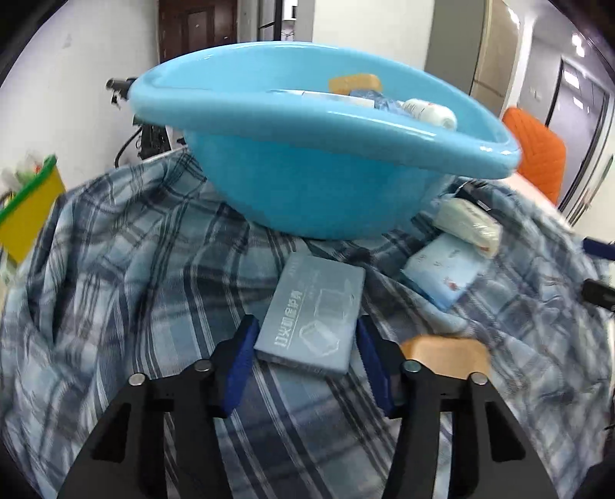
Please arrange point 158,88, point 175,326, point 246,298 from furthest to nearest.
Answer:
point 246,298 → point 175,326 → point 158,88

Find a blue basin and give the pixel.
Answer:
(308, 154)

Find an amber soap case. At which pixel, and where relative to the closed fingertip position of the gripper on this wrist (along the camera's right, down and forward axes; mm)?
(446, 351), offset (77, 16, -24)

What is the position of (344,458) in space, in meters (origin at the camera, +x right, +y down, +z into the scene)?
(0.018, 0.100, 0.086)

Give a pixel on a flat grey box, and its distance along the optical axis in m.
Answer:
[313,313], 0.117 m

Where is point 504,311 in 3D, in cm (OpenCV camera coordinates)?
(15.6, 4.1, 13.6)

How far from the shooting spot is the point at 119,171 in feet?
0.650

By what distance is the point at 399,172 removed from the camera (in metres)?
0.091

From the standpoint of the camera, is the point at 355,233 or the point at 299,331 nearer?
the point at 299,331

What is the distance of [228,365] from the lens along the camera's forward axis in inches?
3.13

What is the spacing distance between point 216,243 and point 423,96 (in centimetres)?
27.0

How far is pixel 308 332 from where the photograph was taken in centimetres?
11.1

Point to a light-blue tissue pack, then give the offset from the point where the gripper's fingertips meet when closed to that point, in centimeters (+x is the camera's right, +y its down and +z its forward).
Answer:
[442, 275], offset (8.8, -2.5, 0.5)

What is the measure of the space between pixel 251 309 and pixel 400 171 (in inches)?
4.37

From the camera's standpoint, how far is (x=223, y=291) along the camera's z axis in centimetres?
13.6

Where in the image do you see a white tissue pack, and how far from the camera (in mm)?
(467, 227), 146 mm

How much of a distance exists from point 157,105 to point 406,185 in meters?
0.114

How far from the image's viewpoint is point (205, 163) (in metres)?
0.126

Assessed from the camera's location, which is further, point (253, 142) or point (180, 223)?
point (180, 223)

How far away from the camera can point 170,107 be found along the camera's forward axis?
59 millimetres

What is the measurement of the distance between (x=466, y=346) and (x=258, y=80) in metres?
0.323

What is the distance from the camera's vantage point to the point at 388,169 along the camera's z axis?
89 millimetres
